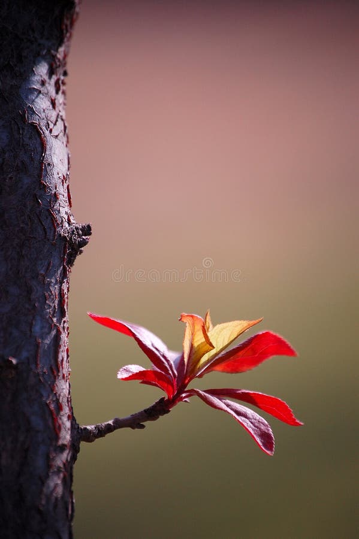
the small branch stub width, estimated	0.3 cm.
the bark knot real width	0.8 cm.
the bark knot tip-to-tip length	1.4 cm.
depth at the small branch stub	25.2 cm.
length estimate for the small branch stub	3.1 cm.
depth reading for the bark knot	24.3 cm.
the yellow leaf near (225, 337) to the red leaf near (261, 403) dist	2.6 cm.
